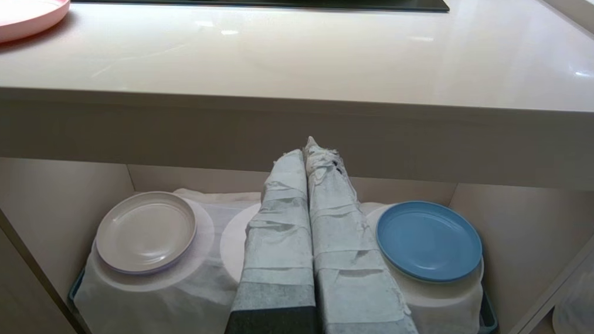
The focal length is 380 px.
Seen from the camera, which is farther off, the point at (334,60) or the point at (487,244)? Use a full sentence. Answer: Of the point at (334,60) and the point at (487,244), the more distant from the viewpoint is the point at (487,244).
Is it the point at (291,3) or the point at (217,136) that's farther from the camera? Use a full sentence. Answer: Comparing the point at (217,136) and the point at (291,3), the more distant object is the point at (291,3).
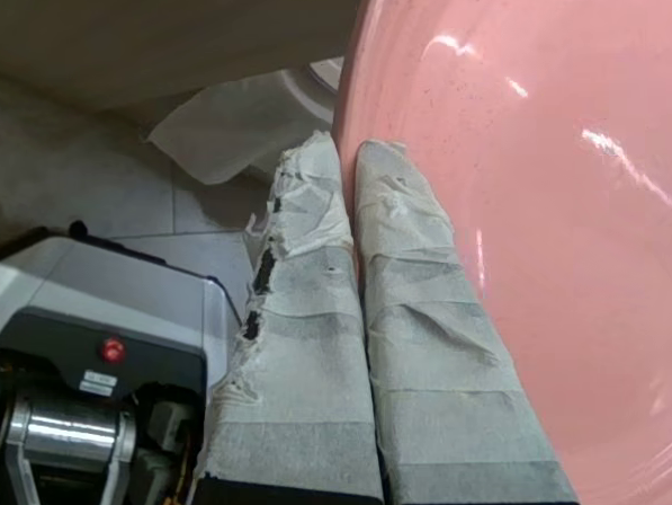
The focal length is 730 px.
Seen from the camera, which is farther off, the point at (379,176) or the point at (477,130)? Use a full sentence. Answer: Of the point at (379,176) and the point at (477,130), the more distant from the viewpoint is the point at (477,130).
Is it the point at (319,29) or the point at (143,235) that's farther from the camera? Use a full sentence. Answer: Comparing the point at (143,235) and the point at (319,29), the more distant object is the point at (143,235).
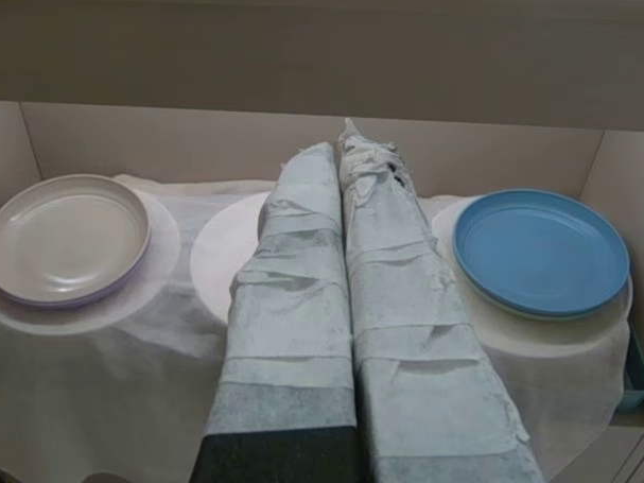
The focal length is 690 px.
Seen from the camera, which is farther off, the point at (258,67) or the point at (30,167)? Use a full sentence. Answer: Of the point at (258,67) and the point at (30,167), the more distant from the viewpoint is the point at (30,167).
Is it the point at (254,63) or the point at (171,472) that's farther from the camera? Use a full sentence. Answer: Comparing the point at (171,472) and the point at (254,63), the more distant object is the point at (171,472).
